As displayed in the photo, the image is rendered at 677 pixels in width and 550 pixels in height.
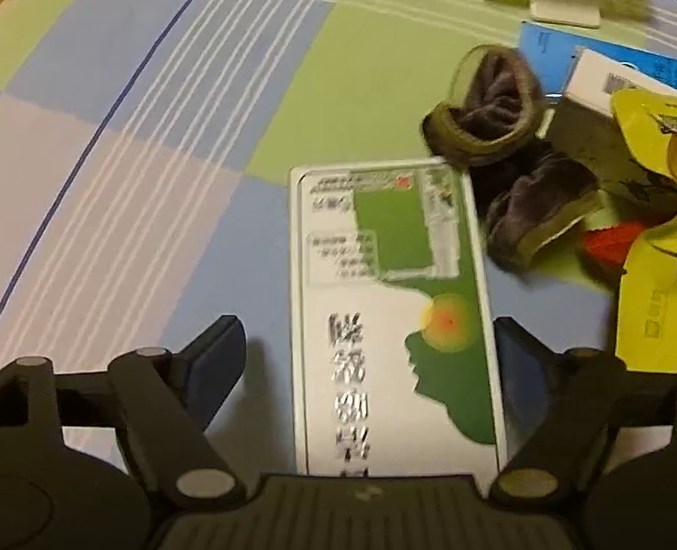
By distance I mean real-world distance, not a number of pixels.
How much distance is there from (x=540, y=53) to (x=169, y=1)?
18.1cm

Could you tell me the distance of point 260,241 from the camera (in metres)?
0.196

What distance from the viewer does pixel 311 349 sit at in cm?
14.4

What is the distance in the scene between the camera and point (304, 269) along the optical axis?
0.155 metres

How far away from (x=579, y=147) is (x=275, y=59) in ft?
0.431

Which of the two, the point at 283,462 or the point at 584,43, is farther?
the point at 584,43

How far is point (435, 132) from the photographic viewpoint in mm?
163

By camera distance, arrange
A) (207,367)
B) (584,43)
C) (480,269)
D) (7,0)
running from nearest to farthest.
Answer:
(207,367), (480,269), (584,43), (7,0)

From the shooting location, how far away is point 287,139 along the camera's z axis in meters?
0.209

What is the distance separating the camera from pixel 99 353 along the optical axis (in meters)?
0.186

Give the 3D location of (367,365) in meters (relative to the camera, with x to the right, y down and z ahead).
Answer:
(0.007, 0.023, 0.141)

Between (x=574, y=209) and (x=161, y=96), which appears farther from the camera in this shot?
(x=161, y=96)

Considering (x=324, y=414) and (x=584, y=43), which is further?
(x=584, y=43)

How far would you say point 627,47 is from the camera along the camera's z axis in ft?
0.663

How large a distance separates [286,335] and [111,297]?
0.223ft

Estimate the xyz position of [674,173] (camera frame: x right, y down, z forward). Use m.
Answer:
(0.102, -0.028, 0.143)

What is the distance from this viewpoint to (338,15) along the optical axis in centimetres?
22.9

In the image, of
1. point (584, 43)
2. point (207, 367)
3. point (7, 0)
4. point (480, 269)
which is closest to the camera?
point (207, 367)

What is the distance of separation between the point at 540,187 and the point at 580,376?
0.261 ft

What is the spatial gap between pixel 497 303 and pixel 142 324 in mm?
124

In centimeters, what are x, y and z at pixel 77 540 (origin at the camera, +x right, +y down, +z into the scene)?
(-2.9, 3.1, 5.2)

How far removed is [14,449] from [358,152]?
0.166 m

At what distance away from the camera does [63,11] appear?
0.816 feet
